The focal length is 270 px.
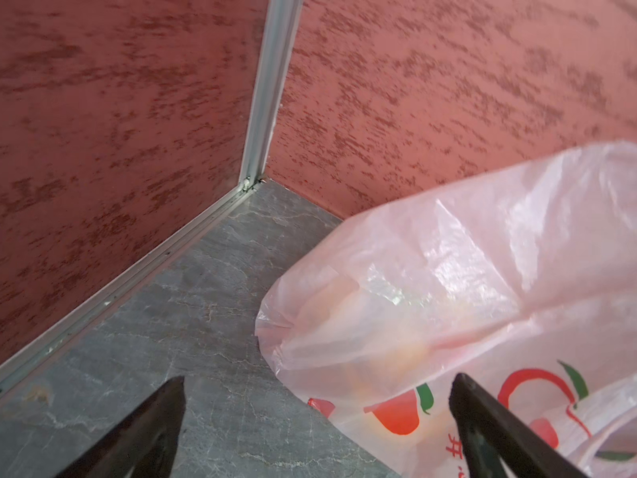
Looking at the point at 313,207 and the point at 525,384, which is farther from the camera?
the point at 313,207

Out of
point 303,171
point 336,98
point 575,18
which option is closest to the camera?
point 575,18

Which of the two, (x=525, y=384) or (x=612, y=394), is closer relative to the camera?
(x=612, y=394)

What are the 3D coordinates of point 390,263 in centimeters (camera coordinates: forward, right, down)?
(20.3, 5.4, 1.7)

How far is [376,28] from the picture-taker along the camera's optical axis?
0.37 metres

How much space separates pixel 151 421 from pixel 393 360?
0.18 m

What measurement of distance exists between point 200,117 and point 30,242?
0.21m

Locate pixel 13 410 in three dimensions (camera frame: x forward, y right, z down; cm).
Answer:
(20.3, -23.0, 12.1)

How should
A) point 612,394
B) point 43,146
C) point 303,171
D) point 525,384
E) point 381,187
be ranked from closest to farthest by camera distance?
point 612,394 < point 525,384 < point 43,146 < point 381,187 < point 303,171

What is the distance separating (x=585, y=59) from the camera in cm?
31.2

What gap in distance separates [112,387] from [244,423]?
4.64 inches

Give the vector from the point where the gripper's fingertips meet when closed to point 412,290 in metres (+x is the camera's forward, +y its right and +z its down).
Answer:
(0.100, 0.069, -0.016)

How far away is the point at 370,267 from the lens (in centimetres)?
20.7

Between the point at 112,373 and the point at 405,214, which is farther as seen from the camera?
the point at 112,373

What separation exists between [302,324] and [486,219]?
0.553 ft

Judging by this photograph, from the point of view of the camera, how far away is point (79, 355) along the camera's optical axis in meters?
0.24

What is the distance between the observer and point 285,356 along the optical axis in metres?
0.27

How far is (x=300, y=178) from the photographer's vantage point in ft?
1.75

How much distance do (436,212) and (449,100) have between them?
266 mm

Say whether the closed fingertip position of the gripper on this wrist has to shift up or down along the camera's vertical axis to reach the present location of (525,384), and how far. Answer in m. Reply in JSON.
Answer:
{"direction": "down", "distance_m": 0.035}

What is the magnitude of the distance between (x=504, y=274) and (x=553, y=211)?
45 mm

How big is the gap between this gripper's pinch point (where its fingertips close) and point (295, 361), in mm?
179

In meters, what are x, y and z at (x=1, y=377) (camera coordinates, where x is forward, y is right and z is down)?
(0.235, -0.277, 0.113)

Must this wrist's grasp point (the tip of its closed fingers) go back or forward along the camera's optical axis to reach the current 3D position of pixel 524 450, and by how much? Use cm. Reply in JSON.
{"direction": "back", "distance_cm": 3.2}

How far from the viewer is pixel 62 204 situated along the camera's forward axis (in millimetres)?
235

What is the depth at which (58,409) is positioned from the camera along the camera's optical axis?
21.2 cm

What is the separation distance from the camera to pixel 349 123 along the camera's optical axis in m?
0.45
